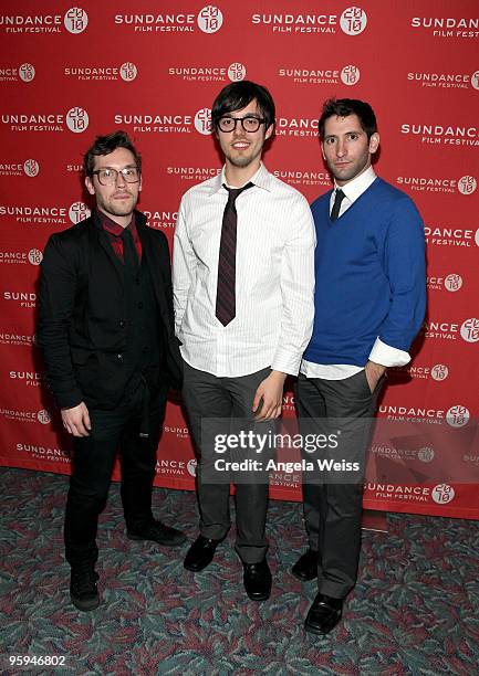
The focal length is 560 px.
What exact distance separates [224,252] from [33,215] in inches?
56.2

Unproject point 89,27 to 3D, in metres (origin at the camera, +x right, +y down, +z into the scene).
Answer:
(-0.75, -1.54, 2.76)

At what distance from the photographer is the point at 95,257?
207 centimetres

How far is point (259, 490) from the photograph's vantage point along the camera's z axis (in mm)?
2348

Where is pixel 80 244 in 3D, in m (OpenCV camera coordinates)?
(-0.59, -0.34, 2.05)

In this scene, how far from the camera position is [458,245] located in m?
2.74

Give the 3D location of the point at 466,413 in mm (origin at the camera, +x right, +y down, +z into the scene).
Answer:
(1201, 401, 2955)

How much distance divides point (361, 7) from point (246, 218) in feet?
4.08

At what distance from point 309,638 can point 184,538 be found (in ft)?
2.65

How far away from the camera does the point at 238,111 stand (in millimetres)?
2070

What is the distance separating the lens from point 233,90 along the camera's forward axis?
2074 mm

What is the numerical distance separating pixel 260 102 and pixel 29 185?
153 cm

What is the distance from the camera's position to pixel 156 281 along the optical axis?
2.24 m

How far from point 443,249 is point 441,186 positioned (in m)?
0.30

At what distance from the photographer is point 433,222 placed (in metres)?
2.73

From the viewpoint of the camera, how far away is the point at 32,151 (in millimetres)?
2959

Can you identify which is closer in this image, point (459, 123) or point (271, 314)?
point (271, 314)

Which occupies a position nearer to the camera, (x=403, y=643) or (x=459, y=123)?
(x=403, y=643)

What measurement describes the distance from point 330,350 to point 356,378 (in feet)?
0.48

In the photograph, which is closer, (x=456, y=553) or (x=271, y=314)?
(x=271, y=314)

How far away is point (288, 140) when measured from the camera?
2.75 meters
